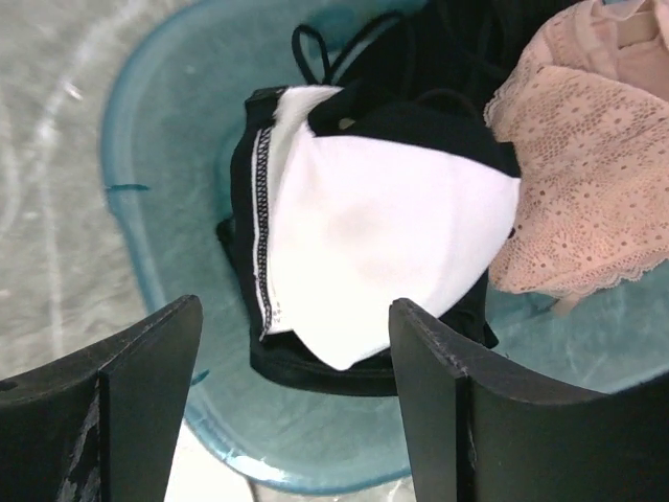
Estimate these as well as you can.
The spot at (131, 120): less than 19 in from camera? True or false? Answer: true
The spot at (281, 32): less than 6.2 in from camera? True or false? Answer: false
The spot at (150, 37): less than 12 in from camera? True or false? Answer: true
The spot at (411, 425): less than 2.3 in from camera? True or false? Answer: false
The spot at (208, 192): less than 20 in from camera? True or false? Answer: true
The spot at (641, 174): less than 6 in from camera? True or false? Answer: false
